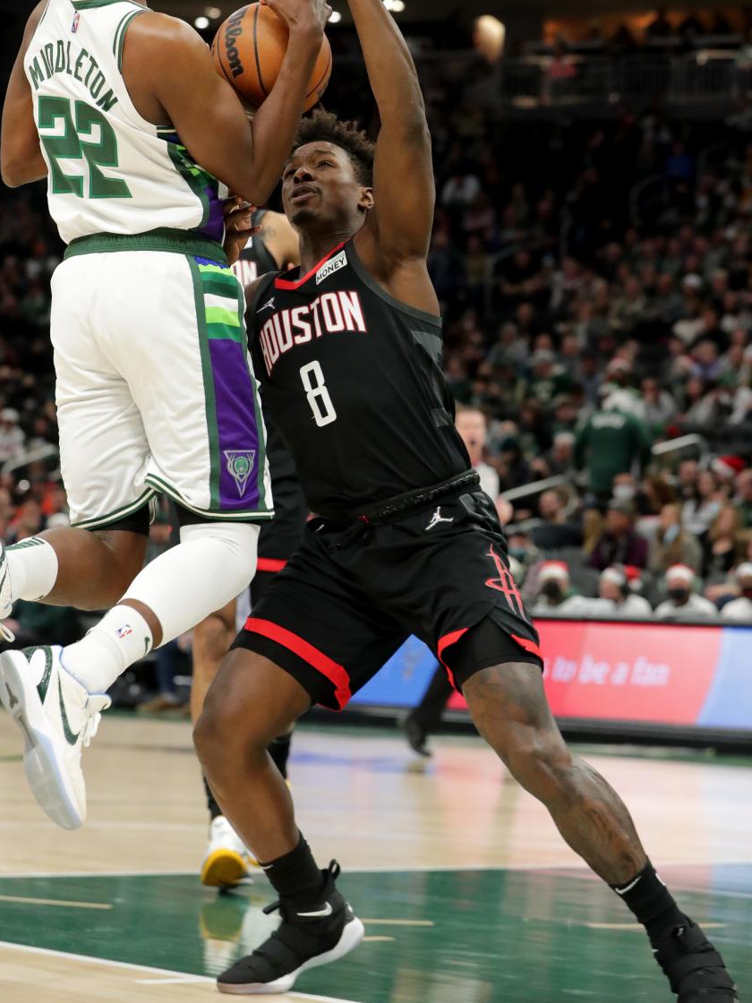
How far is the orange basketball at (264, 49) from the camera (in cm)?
423.8
